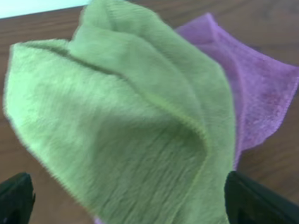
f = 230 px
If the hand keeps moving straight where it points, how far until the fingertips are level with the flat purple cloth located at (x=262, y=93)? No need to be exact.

4 inches

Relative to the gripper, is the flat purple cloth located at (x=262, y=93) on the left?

No

